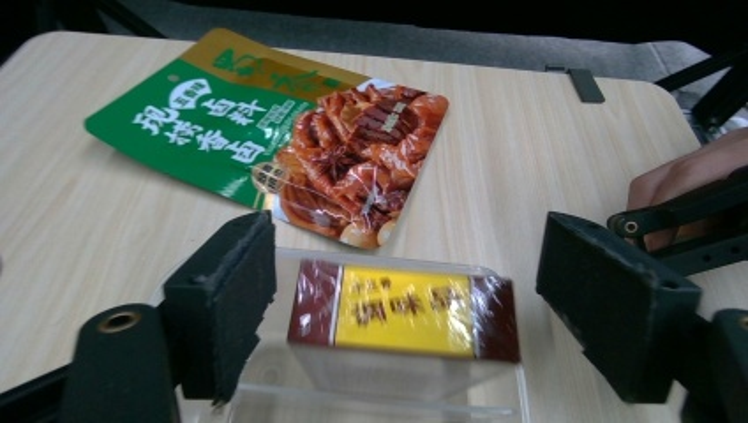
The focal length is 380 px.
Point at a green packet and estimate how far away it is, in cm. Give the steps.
Position in the image: (297, 136)
Edges: (144, 80), (415, 177)
Span in the image = √((415 − 144)² + (177 − 80)²) = 288 px
Actual span ≈ 23.3 cm
Distance from the camera = focal length × actual span ÷ span in the image = 380 × 23.3 ÷ 288 = 30.7 cm
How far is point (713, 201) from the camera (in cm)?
15.9
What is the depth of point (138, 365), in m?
0.05
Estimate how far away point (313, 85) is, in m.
0.33
